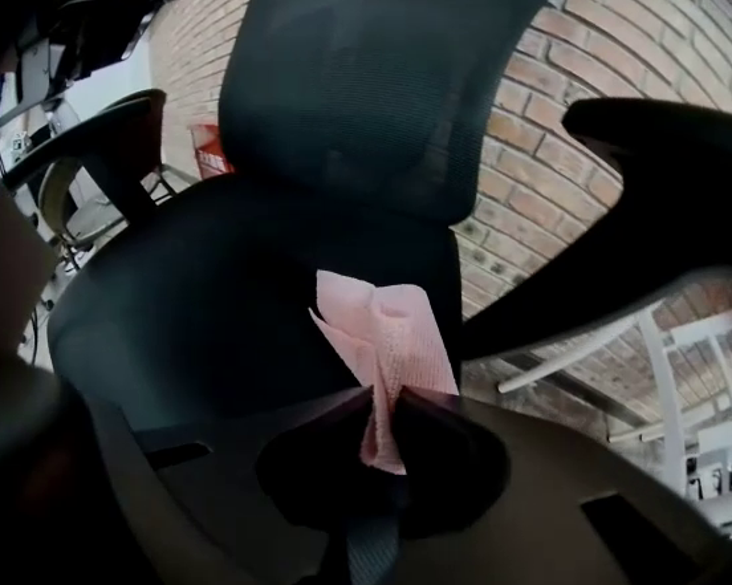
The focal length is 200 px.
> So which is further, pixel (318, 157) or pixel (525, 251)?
Pixel (525, 251)
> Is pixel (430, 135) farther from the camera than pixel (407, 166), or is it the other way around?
Pixel (407, 166)
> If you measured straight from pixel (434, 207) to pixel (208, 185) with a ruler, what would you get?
42.5 cm
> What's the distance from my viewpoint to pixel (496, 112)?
25.5 cm
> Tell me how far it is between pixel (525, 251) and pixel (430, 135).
37.2 cm
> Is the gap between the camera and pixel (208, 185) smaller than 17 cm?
Nope
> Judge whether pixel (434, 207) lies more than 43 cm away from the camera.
Nope
